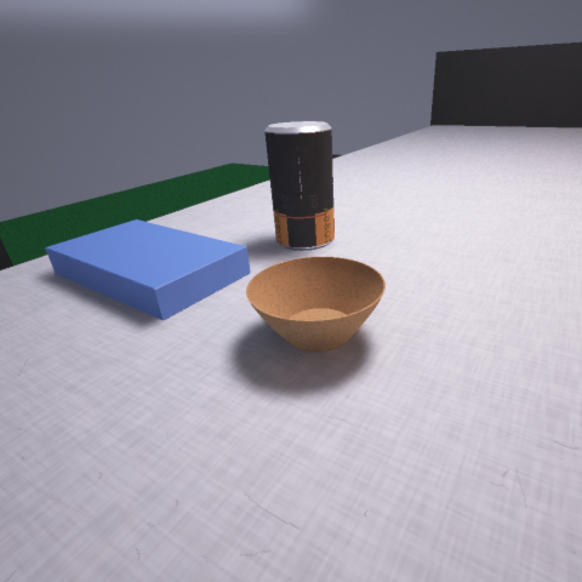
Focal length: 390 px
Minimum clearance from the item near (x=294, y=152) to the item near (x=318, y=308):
0.107 m
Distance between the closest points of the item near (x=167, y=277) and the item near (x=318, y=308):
0.067 m
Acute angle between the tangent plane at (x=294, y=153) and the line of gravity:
0 degrees
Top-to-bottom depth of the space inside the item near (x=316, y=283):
0.034 m
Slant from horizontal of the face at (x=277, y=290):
59 degrees
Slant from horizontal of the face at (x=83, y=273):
90 degrees
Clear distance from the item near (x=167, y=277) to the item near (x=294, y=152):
0.062 m
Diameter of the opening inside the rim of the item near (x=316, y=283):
0.090 m
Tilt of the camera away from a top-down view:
62 degrees
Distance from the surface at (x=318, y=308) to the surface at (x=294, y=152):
0.160 m
